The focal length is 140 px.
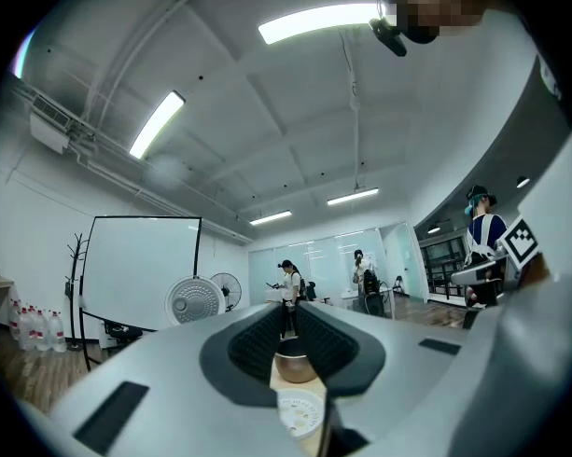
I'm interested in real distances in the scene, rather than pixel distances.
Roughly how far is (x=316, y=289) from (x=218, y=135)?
4413mm

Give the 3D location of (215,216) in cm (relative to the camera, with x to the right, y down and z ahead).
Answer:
(-211.1, -35.8, 393.2)

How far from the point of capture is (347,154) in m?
2.996

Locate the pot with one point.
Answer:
[294,365]

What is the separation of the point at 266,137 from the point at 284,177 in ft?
4.094

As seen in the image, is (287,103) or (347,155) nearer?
(287,103)

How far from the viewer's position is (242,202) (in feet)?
14.735

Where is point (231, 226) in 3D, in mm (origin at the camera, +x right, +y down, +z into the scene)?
(-1796, -84, 4497)

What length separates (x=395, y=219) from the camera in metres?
3.585

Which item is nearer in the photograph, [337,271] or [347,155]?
[347,155]

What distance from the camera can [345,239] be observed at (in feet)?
13.032

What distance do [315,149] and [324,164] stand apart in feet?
1.718

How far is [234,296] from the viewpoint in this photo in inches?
106.05

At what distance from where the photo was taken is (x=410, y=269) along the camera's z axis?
11.159 feet

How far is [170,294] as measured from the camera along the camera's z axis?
463mm

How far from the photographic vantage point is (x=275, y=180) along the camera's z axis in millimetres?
3705

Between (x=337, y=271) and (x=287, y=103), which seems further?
(x=337, y=271)

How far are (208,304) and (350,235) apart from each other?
4.101m
